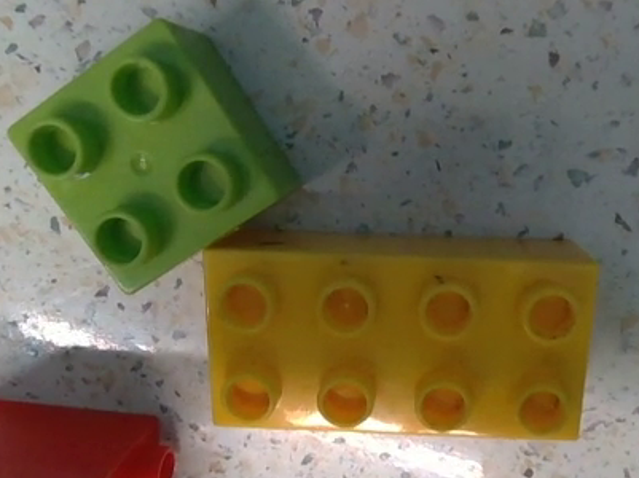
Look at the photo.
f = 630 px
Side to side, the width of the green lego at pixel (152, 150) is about 3.5 cm.
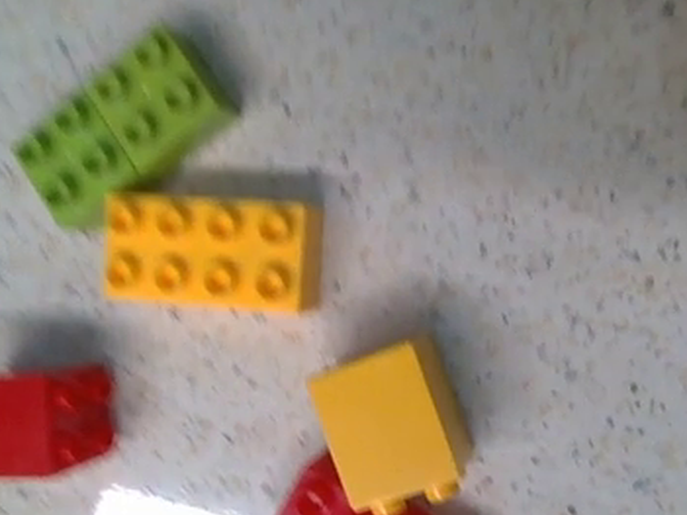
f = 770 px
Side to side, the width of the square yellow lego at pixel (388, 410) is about 3.8 cm.
